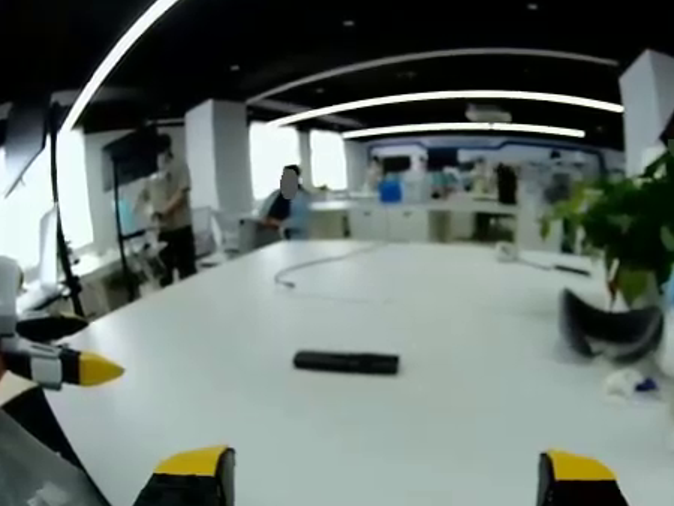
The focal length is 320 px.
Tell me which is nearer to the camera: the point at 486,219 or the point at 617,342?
the point at 617,342

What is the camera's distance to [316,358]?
1.390 ft

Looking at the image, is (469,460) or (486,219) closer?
(469,460)

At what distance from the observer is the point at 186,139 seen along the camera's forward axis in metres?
4.308

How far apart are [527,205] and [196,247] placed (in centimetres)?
353.6

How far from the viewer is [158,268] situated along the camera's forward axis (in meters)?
2.344

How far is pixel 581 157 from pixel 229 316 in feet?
21.125

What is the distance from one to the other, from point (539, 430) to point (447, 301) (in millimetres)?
373

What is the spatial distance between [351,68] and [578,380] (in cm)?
429.3

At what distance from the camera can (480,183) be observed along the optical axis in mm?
4457

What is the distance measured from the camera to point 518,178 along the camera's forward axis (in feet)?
9.935

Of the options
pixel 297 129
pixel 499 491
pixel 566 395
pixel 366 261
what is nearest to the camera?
pixel 499 491

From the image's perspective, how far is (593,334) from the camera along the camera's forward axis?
0.344 m

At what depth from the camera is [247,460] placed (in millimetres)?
258

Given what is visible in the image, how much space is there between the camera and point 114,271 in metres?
1.871

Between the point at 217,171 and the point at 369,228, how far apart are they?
2.516 meters

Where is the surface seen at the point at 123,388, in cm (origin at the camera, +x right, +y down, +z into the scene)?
(-35.2, 19.4, 39.0)

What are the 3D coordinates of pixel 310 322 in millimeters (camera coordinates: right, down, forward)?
(-49, 126, 570)

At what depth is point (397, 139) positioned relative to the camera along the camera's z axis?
583.7 cm

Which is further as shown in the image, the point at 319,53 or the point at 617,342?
the point at 319,53

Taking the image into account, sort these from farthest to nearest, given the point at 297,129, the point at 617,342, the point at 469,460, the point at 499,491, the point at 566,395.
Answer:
the point at 297,129 > the point at 617,342 > the point at 566,395 > the point at 469,460 > the point at 499,491

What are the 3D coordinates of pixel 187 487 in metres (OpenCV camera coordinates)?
(-0.045, 0.062, 0.064)

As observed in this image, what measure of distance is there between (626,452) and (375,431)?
0.896 ft
